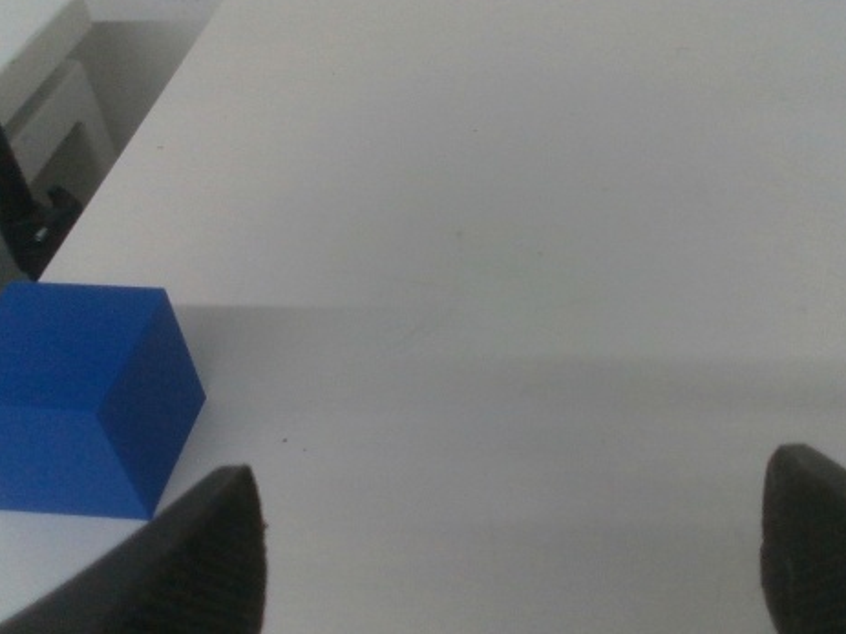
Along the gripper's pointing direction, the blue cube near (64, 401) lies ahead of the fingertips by 0.090m.
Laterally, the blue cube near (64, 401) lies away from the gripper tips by 0.114m to the left.
